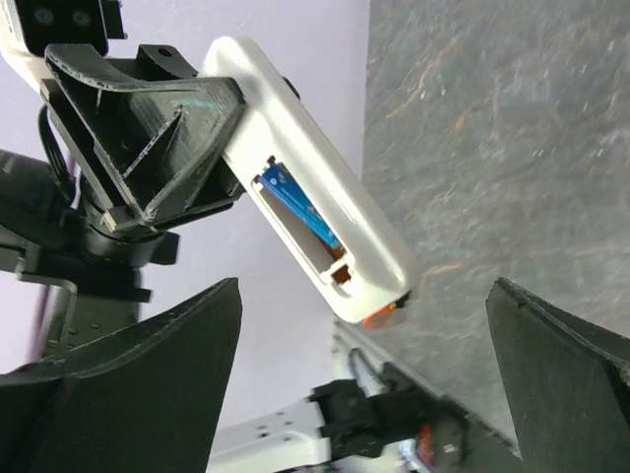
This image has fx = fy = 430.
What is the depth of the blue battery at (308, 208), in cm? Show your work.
Real span ≈ 3.7 cm
Edges: (266, 170), (332, 231)
Span in pixels = √((332 - 266)² + (231 - 170)²) = 90 px
Depth = focal length × real span / span in pixels = 430 × 3.7 / 90 = 17.7 cm
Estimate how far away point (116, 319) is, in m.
0.300
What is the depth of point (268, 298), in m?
0.791
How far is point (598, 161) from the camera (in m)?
0.346
